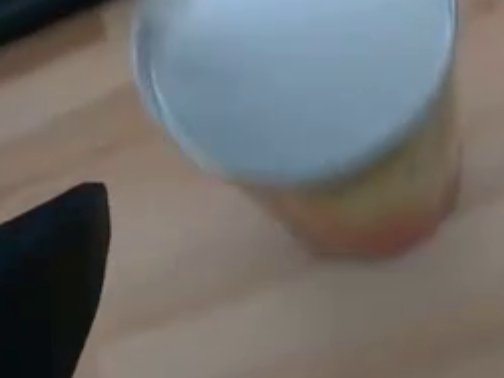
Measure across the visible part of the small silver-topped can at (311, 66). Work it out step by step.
True size ≈ 6.3 cm
Edge pixels: (136, 72), (451, 63)
Apparent size = √((451 − 136)² + (72 − 63)²) = 315 px
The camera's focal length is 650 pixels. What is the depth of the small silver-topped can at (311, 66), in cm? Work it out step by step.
Depth = focal length × true size ÷ apparent size = 650 × 6.3 ÷ 315 = 13.0 cm
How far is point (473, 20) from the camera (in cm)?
22.2
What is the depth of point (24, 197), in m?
0.24
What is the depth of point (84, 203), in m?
0.09
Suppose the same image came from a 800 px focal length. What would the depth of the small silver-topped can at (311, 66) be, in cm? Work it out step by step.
Depth = focal length × true size ÷ apparent size = 800 × 6.3 ÷ 315 = 16.0 cm
